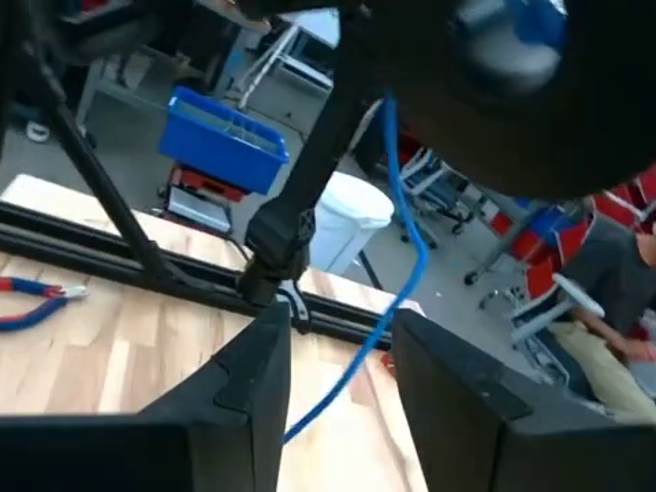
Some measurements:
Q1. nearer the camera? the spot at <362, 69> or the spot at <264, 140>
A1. the spot at <362, 69>

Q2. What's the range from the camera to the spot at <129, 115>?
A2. 9.0ft

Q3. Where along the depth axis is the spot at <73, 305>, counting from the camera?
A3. 1.6ft

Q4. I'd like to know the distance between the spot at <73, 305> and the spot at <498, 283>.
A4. 11.4ft

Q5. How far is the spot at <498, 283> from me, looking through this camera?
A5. 11.6ft

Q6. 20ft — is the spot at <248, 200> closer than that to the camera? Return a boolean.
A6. true

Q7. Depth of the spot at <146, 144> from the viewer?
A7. 8.4ft

